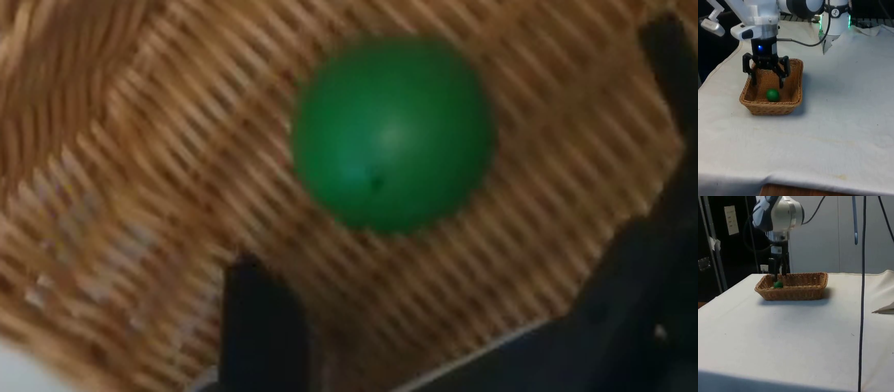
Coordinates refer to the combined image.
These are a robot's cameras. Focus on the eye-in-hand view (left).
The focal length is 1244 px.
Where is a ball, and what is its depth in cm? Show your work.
Position in the image: (395, 132)
Endpoints: (290, 135), (495, 135)
Size in pixels = 495 - 290 = 205 px
Actual size: about 4.5 cm
Depth = focal length * actual size / size in pixels = 1244 * 4.5 / 205 = 27.3 cm
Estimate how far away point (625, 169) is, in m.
0.301
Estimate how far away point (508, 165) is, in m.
0.303
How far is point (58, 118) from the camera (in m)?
0.293
